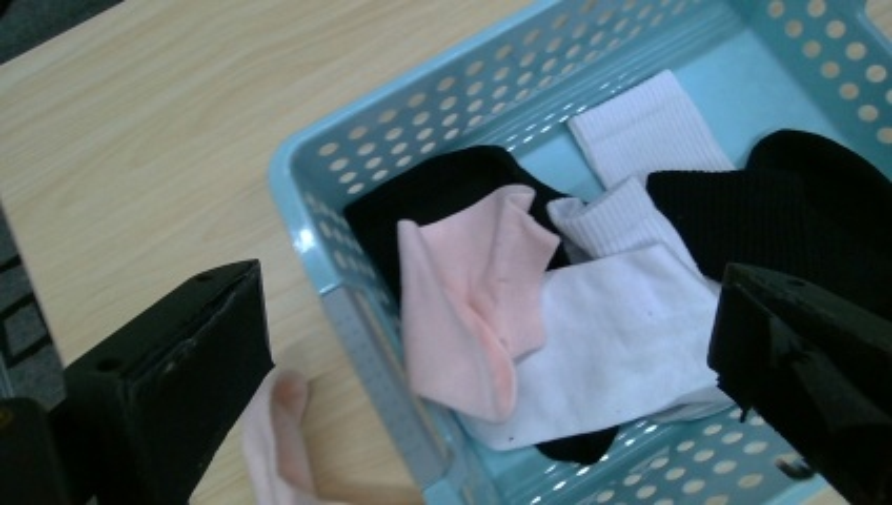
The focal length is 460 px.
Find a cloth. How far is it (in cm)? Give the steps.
Location: (642, 133)
Endpoints: (597, 171), (702, 118)
Size in the image = √((702 − 597)² + (171 − 118)²) = 118 px
True size ≈ 6.8 cm
Distance = focal length × true size ÷ size in the image = 460 × 6.8 ÷ 118 = 26.5 cm
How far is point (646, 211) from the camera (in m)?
0.220
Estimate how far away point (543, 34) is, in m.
0.213
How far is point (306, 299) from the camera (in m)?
0.261
